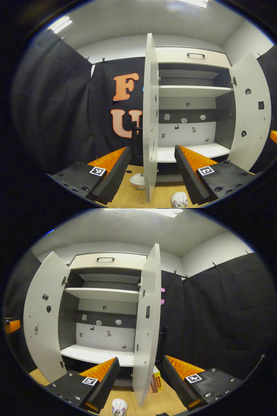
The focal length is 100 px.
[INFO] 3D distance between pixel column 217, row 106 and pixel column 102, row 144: 42 inches.
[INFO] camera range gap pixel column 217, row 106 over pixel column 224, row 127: 5 inches.
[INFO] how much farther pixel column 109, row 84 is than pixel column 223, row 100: 17 inches.
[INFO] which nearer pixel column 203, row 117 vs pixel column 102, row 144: Pixel column 203, row 117.
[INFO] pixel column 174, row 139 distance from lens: 24 inches.
